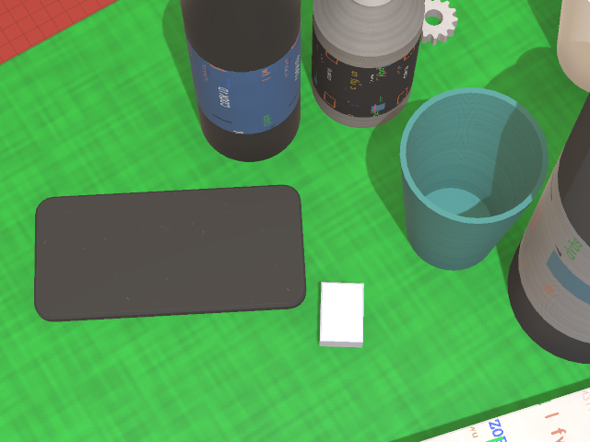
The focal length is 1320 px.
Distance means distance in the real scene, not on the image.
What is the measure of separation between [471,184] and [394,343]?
0.334 feet

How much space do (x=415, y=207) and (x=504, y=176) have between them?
73mm

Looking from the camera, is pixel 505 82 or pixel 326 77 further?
pixel 505 82

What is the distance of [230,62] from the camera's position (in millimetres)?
658

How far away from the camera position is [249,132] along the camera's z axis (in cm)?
73.5

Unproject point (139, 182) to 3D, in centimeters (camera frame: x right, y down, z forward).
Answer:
(-9.1, -2.2, 77.0)

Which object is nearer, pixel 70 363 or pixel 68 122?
pixel 70 363

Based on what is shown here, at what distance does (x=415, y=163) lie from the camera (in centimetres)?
71.0

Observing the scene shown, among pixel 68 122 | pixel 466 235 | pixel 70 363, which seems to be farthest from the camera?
pixel 68 122

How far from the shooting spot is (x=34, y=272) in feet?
2.441

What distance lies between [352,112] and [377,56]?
71 mm

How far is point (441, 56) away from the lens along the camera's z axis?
0.799 metres

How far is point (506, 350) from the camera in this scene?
2.409 ft

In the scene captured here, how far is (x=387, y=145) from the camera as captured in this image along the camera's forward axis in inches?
30.64

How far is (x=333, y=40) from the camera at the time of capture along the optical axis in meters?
0.700

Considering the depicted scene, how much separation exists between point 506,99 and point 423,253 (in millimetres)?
110

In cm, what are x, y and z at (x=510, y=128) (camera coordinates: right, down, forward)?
(11.2, -4.8, 68.8)
